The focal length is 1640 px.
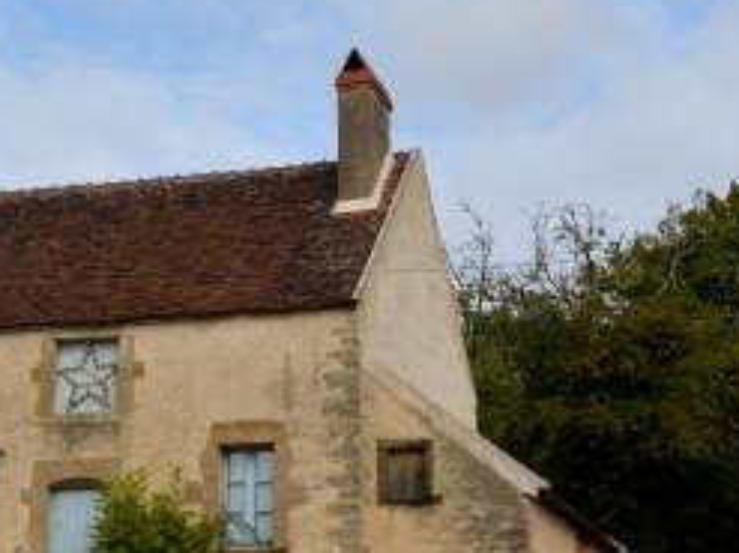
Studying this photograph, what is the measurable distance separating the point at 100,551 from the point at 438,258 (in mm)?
8411

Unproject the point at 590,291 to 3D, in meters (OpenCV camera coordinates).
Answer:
(4.91, 0.31, 37.84)

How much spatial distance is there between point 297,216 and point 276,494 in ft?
15.0

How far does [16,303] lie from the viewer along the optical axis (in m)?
23.1

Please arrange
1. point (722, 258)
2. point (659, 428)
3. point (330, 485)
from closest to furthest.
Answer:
point (330, 485) → point (659, 428) → point (722, 258)

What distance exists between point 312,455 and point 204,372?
6.27 feet

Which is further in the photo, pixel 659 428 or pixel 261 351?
pixel 659 428

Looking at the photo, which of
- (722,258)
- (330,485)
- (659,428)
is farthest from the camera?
(722,258)

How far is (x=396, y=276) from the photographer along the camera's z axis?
23.8 meters

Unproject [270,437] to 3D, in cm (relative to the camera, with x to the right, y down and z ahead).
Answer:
(-129, 209, 2144)

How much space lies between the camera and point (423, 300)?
2508cm

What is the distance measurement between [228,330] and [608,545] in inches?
246

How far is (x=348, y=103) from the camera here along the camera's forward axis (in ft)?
79.9

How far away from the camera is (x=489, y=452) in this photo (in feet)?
69.8

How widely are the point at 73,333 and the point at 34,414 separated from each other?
1236mm

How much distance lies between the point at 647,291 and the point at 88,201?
52.9 ft

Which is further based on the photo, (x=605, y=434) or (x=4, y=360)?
(x=605, y=434)

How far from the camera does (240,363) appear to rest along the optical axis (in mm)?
21909

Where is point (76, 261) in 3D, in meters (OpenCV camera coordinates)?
(-4.35, -0.20, 24.11)

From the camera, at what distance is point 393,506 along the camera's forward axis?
21.2m

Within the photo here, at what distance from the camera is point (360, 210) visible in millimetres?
23664

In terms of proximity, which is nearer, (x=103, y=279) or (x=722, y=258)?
(x=103, y=279)

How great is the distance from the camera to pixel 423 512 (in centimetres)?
2110
